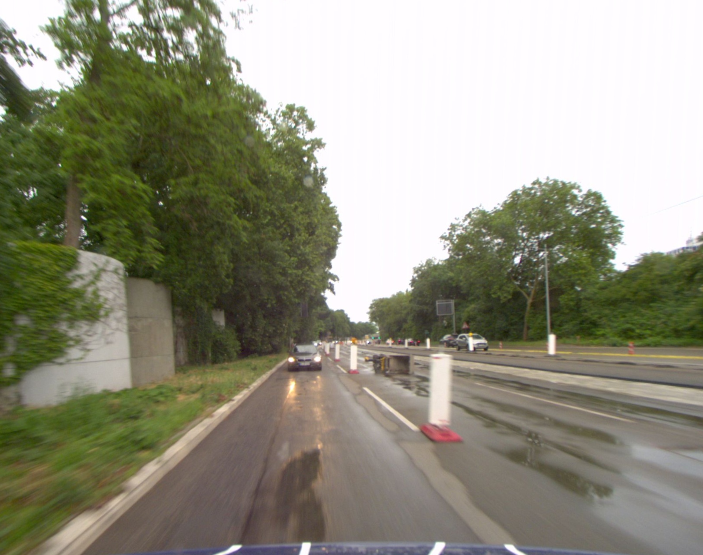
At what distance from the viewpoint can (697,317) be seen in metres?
27.0

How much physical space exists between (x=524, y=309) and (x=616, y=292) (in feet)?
38.6

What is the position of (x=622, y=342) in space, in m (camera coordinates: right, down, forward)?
(20.61, 5.31, 32.75)

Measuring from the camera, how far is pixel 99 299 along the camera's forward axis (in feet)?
34.1

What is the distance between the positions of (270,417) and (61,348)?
5821 mm

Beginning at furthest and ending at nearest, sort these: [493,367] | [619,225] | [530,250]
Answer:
[530,250] > [619,225] > [493,367]

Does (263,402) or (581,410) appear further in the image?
(263,402)

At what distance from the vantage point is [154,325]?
1469cm

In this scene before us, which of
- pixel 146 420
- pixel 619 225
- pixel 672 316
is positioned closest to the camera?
pixel 146 420

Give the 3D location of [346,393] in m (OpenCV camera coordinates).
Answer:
(-0.21, 3.48, 11.45)

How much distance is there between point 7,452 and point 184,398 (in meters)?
5.20

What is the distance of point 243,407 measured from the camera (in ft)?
31.1

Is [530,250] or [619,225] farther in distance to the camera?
[530,250]

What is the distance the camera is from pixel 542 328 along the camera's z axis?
1761 inches

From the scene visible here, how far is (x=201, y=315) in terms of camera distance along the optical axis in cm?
2389

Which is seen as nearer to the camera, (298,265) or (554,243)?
(298,265)

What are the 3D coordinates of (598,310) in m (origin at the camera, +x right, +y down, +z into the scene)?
(21.65, 3.26, 38.03)

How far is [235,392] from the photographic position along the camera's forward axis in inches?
431

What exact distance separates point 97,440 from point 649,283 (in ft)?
132

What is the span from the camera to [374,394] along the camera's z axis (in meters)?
11.0

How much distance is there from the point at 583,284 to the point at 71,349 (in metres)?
42.1

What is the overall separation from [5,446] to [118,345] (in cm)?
671

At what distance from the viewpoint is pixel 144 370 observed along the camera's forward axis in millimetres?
13923
